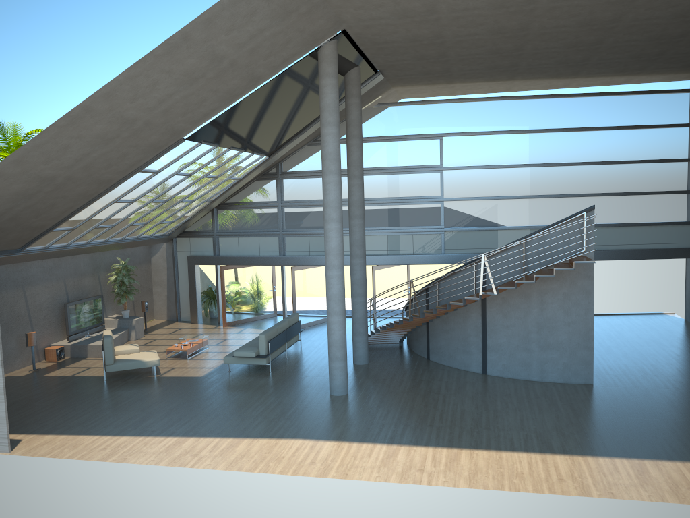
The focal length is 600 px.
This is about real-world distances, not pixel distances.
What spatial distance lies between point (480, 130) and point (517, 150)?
1.21 meters

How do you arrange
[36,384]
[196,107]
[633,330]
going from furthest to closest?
1. [633,330]
2. [36,384]
3. [196,107]

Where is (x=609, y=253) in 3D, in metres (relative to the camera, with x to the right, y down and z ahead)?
(7.53, -0.14, 17.02)

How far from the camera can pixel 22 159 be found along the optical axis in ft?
30.7

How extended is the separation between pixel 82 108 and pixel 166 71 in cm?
135

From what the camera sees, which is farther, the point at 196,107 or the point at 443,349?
the point at 443,349

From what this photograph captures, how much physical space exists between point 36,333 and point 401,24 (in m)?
11.8

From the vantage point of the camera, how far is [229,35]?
913 centimetres

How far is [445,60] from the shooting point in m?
14.1

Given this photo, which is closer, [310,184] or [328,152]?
[328,152]

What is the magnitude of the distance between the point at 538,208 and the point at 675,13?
7.02 metres

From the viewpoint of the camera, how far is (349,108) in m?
13.7

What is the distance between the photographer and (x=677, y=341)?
15.5m

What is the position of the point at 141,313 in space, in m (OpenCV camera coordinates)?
(-6.85, 1.85, 20.16)

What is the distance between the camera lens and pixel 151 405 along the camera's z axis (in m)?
11.7

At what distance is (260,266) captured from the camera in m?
20.2

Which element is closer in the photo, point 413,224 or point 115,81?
point 115,81

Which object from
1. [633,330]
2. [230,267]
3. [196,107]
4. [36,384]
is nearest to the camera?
[196,107]

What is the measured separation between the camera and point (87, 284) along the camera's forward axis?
1738 centimetres

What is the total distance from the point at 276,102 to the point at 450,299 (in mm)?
5860

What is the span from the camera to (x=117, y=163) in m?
11.6

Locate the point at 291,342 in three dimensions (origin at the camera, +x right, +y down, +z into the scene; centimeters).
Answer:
(-139, 218, 1553)

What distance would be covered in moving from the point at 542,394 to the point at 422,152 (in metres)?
8.30
